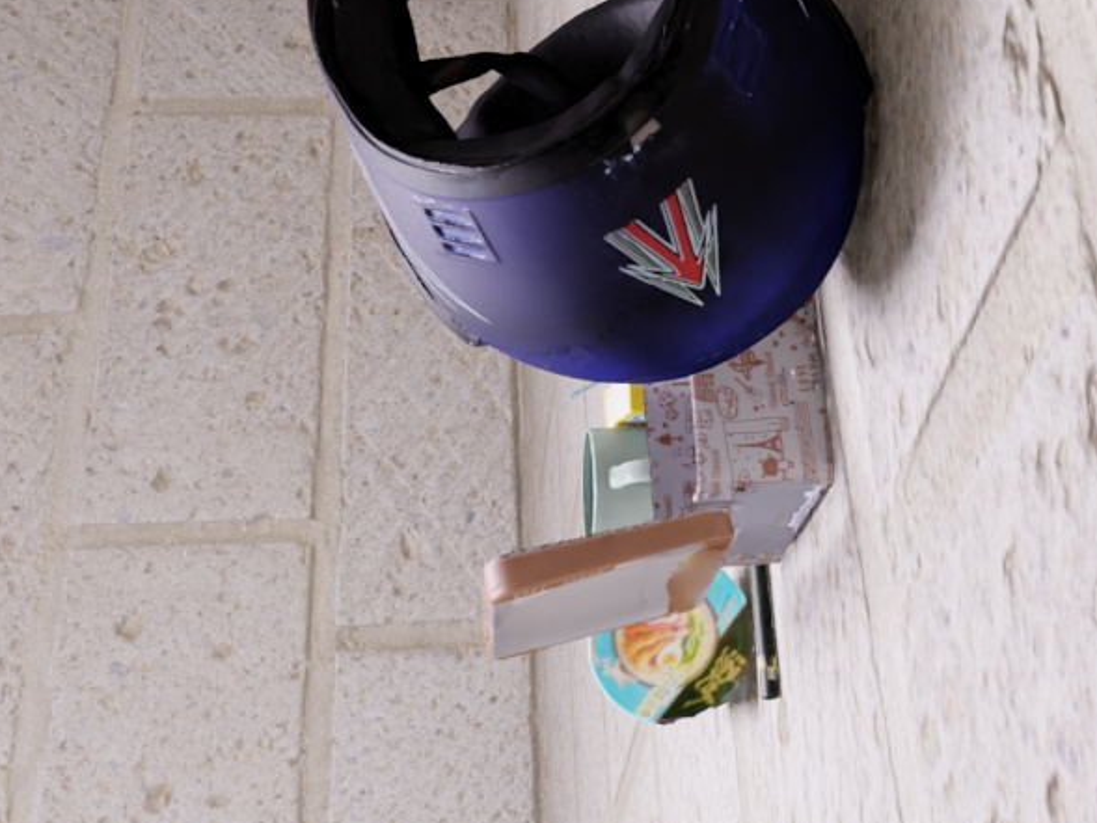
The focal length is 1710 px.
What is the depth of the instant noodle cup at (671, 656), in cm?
117.5
